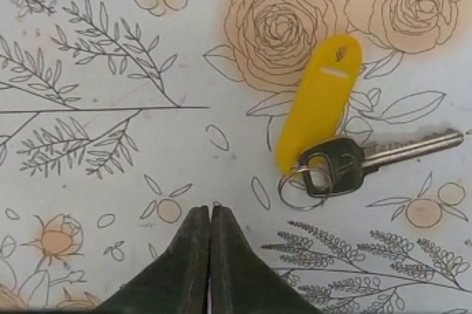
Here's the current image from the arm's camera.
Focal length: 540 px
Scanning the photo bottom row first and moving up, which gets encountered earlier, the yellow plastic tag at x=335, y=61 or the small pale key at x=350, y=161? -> the small pale key
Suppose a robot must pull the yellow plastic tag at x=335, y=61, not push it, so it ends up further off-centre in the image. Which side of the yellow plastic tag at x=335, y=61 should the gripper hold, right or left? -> right
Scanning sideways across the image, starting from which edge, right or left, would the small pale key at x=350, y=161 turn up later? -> left
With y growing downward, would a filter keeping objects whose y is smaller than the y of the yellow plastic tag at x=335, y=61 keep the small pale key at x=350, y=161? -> no
